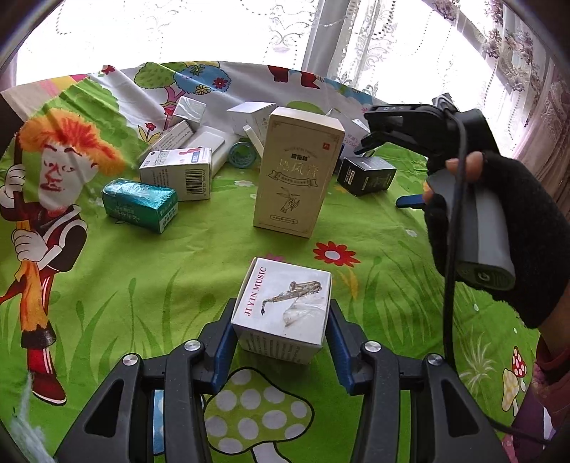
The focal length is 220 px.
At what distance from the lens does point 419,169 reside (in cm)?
37.7

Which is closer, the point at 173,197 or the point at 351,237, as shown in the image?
the point at 173,197

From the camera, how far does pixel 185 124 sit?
0.227 metres

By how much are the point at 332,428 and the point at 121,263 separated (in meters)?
0.179

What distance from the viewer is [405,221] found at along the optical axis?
25.3 cm

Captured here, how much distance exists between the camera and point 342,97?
1.193 ft

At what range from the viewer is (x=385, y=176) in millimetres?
274

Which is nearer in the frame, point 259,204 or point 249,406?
point 249,406

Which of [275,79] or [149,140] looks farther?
[275,79]

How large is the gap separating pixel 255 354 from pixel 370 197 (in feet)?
0.806

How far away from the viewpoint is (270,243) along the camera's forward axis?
0.178 m

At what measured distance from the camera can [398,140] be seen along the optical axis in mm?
185

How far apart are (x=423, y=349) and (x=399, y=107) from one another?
0.218 meters

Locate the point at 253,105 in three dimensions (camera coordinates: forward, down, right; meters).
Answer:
(0.240, -0.182, -0.036)

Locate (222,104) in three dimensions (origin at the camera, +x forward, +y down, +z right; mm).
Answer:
(282, -220, -90)

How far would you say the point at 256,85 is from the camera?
1.005 ft

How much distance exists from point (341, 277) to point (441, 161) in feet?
0.461
